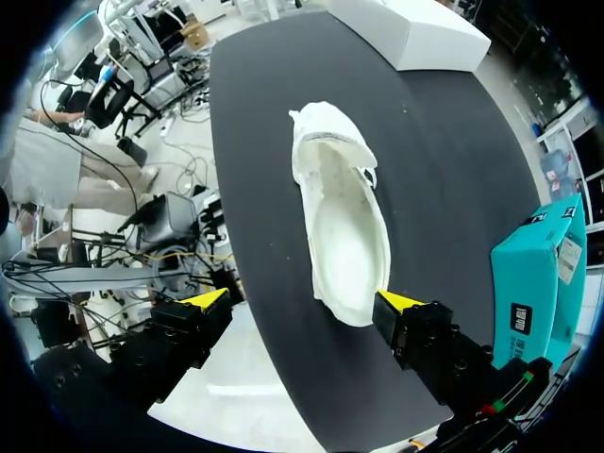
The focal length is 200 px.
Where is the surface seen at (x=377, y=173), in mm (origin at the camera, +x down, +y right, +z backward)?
(-74, 110, -278)

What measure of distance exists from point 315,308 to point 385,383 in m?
0.19

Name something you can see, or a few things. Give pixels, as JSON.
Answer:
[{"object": "white shoe", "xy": [338, 212]}]

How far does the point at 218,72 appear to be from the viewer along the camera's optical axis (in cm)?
36.1

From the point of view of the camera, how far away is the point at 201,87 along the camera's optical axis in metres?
1.28

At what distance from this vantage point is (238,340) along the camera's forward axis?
1.01 m

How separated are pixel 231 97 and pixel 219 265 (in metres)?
0.83

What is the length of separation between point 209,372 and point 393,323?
5.072ft

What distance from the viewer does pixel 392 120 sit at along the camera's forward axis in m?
0.29

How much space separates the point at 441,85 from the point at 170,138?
5.819 feet

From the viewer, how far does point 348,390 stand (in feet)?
0.78

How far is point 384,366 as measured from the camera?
236 mm

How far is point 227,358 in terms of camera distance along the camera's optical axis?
1.00 meters

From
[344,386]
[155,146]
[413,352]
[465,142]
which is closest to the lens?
[413,352]

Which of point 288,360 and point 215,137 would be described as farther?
point 215,137

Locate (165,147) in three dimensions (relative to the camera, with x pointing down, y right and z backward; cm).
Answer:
(-61.9, -113.6, -127.6)

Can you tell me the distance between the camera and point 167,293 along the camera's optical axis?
75.1 cm

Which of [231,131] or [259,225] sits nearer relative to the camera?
[259,225]
